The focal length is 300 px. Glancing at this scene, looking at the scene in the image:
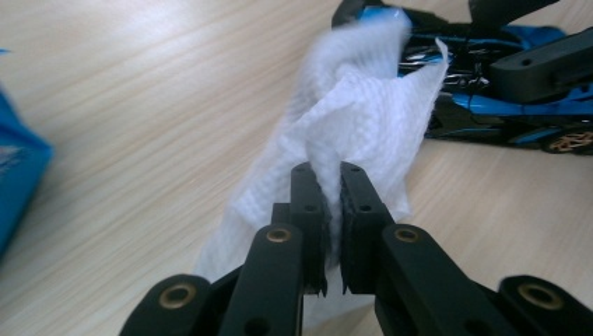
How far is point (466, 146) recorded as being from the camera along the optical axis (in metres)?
0.154

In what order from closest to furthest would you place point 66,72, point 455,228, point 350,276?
point 350,276, point 455,228, point 66,72

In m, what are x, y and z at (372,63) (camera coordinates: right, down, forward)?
(0.032, -0.043, 0.126)

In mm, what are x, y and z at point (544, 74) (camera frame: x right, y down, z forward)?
(95, -36, 115)

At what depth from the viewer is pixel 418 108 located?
116 millimetres

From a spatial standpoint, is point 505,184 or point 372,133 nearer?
point 372,133

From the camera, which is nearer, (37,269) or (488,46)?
(37,269)

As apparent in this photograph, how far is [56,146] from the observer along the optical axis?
13.4cm

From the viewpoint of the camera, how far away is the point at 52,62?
15.6cm

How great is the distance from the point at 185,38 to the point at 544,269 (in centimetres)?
20.9

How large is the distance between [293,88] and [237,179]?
0.059 metres

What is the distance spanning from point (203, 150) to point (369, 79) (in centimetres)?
7.9

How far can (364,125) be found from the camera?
104 millimetres

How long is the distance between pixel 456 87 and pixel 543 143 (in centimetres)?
5.7

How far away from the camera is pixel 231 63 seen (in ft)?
0.544

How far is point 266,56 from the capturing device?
0.170m

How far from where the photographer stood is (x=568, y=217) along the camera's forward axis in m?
0.139
